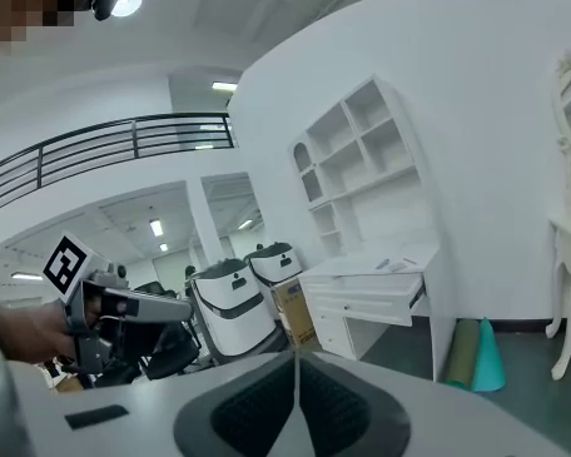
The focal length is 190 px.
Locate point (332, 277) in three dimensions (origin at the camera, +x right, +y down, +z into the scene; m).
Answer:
(0.311, 0.320, 1.195)

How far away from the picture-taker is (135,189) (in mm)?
2191

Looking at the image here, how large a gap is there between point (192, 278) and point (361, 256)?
5.056ft

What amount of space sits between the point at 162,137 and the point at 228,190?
5.126 feet

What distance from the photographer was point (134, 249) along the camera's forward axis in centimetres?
449.0

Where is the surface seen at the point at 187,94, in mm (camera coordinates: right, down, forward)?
(-1985, -2766, 3314)

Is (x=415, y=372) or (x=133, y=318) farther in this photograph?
(x=415, y=372)

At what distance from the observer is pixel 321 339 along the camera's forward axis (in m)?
1.456

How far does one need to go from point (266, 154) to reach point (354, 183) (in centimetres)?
141.6

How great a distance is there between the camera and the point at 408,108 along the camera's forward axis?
1.080 metres

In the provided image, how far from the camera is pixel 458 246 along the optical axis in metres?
0.986

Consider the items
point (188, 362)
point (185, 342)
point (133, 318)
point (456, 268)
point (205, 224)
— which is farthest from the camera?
point (205, 224)

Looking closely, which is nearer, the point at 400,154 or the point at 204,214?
the point at 400,154

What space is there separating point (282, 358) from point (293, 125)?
2.249m

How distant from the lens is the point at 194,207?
100.22 inches

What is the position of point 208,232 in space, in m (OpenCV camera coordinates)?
(-1.072, 0.036, 2.558)

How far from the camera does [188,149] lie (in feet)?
9.271

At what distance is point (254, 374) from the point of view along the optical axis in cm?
7.2

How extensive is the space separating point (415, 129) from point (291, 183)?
142.4cm

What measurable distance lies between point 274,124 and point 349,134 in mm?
1116

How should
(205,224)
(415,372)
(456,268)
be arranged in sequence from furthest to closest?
(205,224) → (456,268) → (415,372)

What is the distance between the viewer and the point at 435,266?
80.8cm

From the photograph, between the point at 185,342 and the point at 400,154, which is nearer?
the point at 400,154
